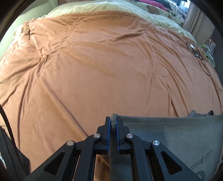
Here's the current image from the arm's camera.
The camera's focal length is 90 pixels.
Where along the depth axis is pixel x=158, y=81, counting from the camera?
Approx. 201mm.
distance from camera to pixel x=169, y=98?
Approx. 181mm.
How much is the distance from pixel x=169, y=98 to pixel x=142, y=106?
Approx. 83mm.
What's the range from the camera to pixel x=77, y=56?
Approx. 233mm.
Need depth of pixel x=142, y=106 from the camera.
Approx. 170mm.
